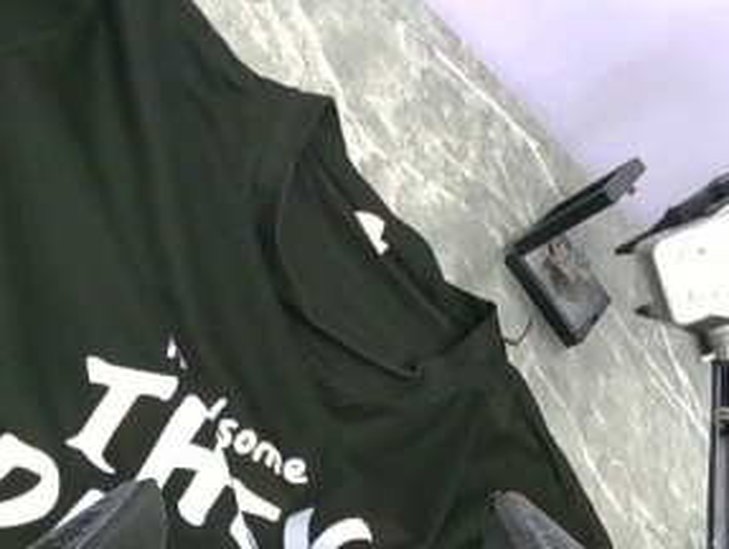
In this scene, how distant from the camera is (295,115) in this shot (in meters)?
0.507

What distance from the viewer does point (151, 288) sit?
399 mm

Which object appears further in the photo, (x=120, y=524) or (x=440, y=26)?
(x=440, y=26)

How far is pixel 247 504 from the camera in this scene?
15.04 inches

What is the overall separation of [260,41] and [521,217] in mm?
208

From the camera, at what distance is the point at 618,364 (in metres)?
0.645

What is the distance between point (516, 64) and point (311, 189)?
0.308 m

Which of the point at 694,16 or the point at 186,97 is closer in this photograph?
the point at 186,97

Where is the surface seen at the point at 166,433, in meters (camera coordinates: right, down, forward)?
(-0.073, 0.059, 0.364)

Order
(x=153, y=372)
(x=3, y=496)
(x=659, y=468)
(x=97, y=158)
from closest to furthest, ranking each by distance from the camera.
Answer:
(x=3, y=496)
(x=153, y=372)
(x=97, y=158)
(x=659, y=468)

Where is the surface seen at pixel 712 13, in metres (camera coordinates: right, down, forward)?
(0.240, -0.178, 0.710)

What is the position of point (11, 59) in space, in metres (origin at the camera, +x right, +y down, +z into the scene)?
(-0.140, -0.084, 0.404)

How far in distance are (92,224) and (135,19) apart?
0.356 ft

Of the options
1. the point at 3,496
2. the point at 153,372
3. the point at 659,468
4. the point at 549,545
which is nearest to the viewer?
the point at 549,545

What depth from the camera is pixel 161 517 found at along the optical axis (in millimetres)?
149

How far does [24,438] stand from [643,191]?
0.593 meters

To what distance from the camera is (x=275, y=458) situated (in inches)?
15.61

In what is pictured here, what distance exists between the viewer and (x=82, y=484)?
13.29 inches

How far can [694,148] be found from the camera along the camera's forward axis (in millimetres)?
773

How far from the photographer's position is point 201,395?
1.269ft

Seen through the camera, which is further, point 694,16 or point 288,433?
point 694,16

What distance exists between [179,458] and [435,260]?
22.7 cm

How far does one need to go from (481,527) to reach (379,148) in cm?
22.8
